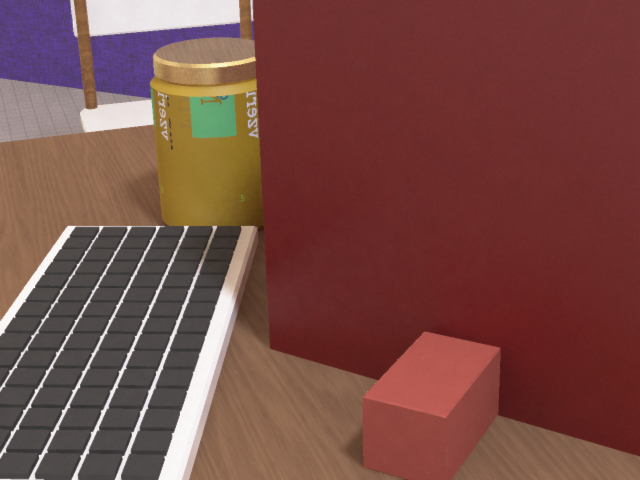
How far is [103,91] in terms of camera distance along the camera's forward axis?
4.51 meters

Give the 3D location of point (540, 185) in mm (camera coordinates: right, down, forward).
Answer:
(97, -24, 503)

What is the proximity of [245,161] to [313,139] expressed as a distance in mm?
195

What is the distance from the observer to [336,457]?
0.53 m

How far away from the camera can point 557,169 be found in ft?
1.62

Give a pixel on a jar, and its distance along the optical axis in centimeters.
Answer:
(207, 133), 73.8 centimeters

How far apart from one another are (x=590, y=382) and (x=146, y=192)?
43.6 cm

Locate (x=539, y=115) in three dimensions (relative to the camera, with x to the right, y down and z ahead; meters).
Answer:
(0.095, -0.054, 0.491)

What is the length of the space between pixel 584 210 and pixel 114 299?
28.5 centimetres

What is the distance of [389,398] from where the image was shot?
502mm

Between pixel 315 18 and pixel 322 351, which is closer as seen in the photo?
pixel 315 18

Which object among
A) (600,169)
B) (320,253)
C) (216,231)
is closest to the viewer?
(600,169)

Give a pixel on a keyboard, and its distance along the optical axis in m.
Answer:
(119, 351), 0.594 m

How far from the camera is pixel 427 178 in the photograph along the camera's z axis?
53.3cm

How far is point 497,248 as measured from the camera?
20.70 inches

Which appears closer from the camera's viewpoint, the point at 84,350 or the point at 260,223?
the point at 84,350

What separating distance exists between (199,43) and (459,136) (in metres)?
0.31

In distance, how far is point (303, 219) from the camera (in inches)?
22.95

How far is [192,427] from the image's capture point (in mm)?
531
